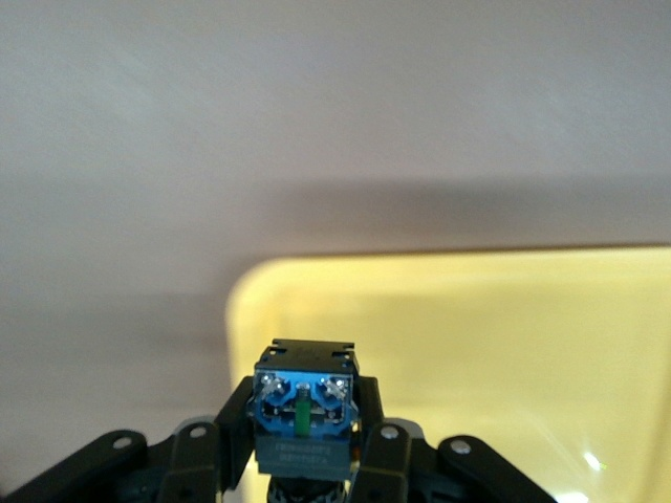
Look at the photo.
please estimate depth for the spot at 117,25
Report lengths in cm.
The camera sees the spot at 117,25 at a depth of 21.3 centimetres.
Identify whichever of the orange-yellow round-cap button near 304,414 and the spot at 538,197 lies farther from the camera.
Measured from the camera, the farther of the orange-yellow round-cap button near 304,414 and the spot at 538,197 is the spot at 538,197.
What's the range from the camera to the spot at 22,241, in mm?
From where the picture was taken, the spot at 22,241 is about 237 millimetres away.
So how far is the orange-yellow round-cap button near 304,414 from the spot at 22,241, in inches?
Straight-line distance, the orange-yellow round-cap button near 304,414 to the spot at 22,241: 8.4 inches.
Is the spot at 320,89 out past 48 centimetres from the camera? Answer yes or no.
no
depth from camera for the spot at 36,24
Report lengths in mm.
Along the camera's viewing axis, the spot at 36,24 is 210 millimetres out.
